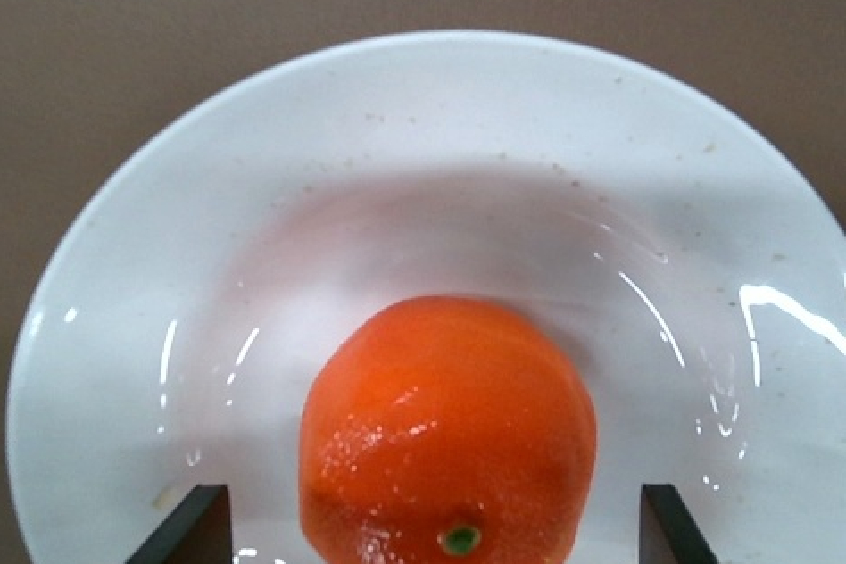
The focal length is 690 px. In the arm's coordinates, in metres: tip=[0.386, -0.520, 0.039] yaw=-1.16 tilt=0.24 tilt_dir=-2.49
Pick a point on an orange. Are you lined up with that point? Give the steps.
Orange: pixel (448, 454)
Spot straight below the gripper: (436, 499)
Error right in the image ≈ 0.003 m
Error up in the image ≈ 0.022 m
Image right, in the arm's axes = (cos(yaw), sin(yaw)) = (cos(-1.16), sin(-1.16)) = (0.399, -0.917)
Image up, in the arm's axes = (-sin(yaw), cos(yaw)) = (0.917, 0.399)
Move = error right × image right + error up × image up = 0.003 × (0.399, -0.917) + 0.022 × (0.917, 0.399) = (0.021, 0.006) m
Target = tip + move = (0.386, -0.520) + (0.021, 0.006) = (0.407, -0.514) m
Length of the move = √(0.021² + 0.006²) = 0.022 m
Lined up (within 0.02 m)? 0.022 ≥ 0.02, so no
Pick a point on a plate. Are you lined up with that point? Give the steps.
Plate: pixel (475, 159)
Spot straight below the gripper: (436, 499)
Error right in the image ≈ 0.012 m
Error up in the image ≈ 0.075 m
Image right, in the arm's axes = (cos(yaw), sin(yaw)) = (cos(-1.16), sin(-1.16)) = (0.399, -0.917)
Image up, in the arm's axes = (-sin(yaw), cos(yaw)) = (0.917, 0.399)
Move = error right × image right + error up × image up = 0.012 × (0.399, -0.917) + 0.075 × (0.917, 0.399) = (0.074, 0.019) m
Target = tip + move = (0.386, -0.520) + (0.074, 0.019) = (0.460, -0.501) m
Length of the move = √(0.074² + 0.019²) = 0.076 m
Lined up (within 0.02 m)? 0.076 ≥ 0.02, so no
